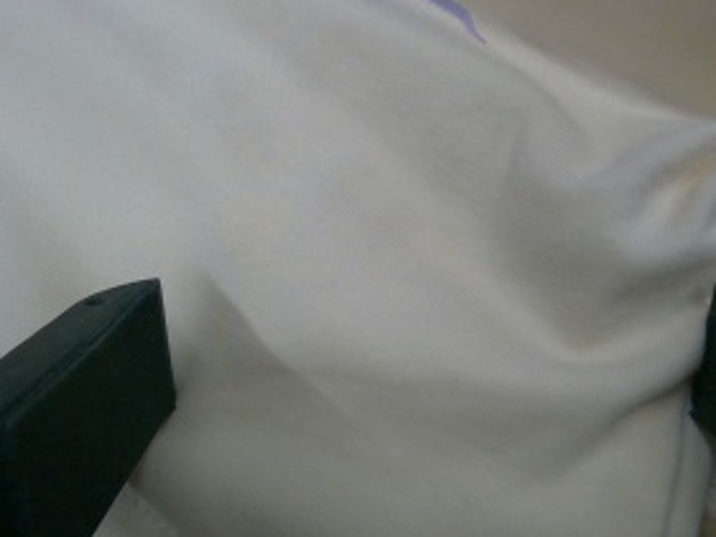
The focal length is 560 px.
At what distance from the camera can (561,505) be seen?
0.085 meters

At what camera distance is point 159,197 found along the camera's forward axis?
12.4 cm

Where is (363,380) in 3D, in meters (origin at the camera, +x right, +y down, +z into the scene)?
(0.001, 0.019, 0.096)

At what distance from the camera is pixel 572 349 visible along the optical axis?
0.301 ft

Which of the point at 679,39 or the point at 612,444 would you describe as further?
the point at 679,39

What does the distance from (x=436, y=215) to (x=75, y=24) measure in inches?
4.71

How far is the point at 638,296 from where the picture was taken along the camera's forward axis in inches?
3.59

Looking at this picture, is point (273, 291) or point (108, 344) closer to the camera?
point (108, 344)

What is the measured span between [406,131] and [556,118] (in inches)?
1.21

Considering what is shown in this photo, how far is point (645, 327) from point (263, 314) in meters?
0.066

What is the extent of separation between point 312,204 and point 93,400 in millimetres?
56

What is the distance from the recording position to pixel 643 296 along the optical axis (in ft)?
0.299

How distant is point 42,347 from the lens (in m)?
0.072

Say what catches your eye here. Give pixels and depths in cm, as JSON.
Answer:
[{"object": "shirt fabric", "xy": [378, 215], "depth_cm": 11.2}]

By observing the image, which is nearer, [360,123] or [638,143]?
[638,143]

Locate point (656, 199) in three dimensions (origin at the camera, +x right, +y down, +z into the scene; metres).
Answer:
(0.052, -0.012, 0.094)

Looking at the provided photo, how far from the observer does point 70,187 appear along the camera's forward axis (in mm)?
130

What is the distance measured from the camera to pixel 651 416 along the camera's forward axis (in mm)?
87
